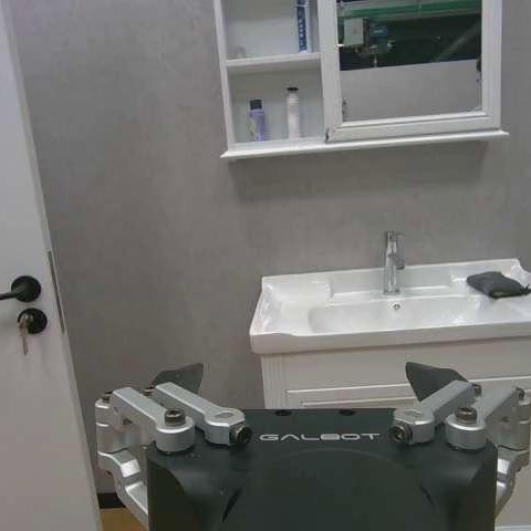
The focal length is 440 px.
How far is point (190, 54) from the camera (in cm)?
117.2
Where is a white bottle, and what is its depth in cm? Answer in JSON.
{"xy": [292, 100], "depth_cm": 114.8}
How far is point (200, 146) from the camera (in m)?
1.219
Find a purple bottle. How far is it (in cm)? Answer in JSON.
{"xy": [257, 118], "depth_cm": 115.4}
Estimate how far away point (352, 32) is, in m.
1.090
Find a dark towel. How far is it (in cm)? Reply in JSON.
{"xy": [491, 282], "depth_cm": 115.5}
